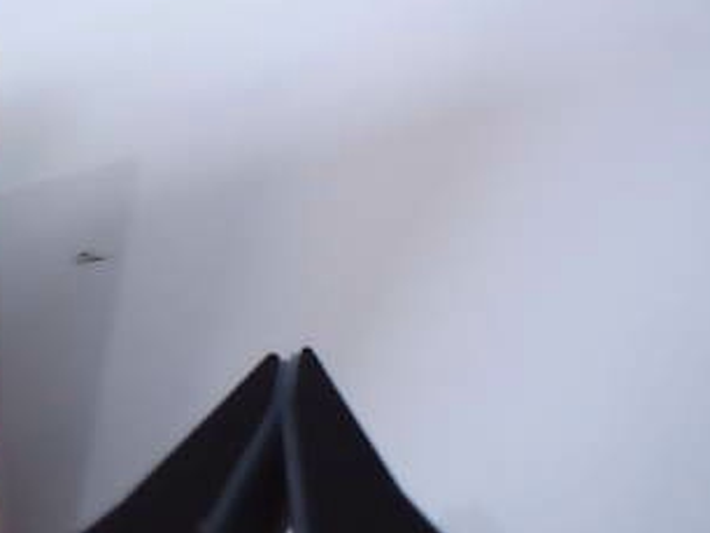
The distance between the lens and point column 164, row 352 is 0.258 meters.
The depth of point column 466, row 126 is 0.287 meters.
The distance from point column 697, row 212 to point column 164, row 352 is 0.130 meters.
The distance from the camera to point column 50, row 26 comes out to 0.416 meters.
